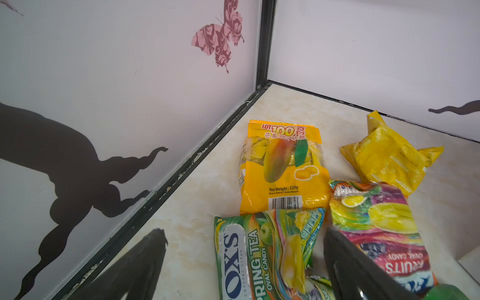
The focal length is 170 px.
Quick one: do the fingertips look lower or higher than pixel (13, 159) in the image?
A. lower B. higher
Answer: A
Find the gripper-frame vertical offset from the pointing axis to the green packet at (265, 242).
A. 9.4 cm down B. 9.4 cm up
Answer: A
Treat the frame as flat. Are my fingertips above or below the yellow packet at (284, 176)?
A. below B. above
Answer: A
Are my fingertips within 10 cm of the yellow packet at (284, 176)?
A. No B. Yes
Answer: A
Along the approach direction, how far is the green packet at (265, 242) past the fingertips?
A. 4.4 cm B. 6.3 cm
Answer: B
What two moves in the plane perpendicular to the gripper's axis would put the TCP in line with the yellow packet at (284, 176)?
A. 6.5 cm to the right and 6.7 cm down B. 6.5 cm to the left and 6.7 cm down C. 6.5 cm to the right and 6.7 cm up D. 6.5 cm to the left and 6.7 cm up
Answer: A
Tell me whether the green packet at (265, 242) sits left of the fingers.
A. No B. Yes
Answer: A
